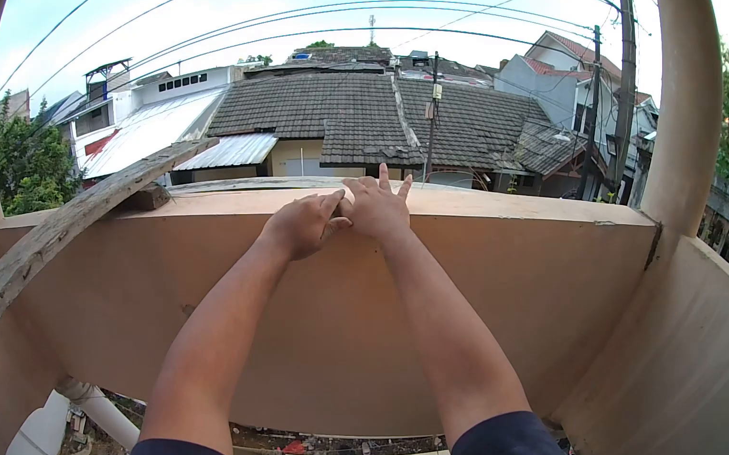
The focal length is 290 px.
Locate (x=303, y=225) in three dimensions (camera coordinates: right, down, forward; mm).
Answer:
(-89, -3, 422)

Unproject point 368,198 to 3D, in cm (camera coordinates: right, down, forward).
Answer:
(0.7, -4.4, 45.1)

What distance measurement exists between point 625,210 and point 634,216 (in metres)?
0.043

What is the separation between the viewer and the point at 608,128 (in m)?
2.881

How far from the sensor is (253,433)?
306.6 centimetres

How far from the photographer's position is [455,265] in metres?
0.546

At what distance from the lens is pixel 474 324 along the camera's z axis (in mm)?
274

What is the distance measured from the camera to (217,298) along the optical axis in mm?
294

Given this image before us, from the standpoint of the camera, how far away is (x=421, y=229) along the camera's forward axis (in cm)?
49.8

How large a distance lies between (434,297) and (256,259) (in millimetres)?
225

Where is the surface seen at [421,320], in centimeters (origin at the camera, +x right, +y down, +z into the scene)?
(6.2, 10.1, 30.3)

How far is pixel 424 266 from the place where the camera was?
1.140 feet

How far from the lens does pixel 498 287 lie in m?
0.582

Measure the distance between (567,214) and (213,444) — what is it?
0.700m

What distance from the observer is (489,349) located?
24.9cm
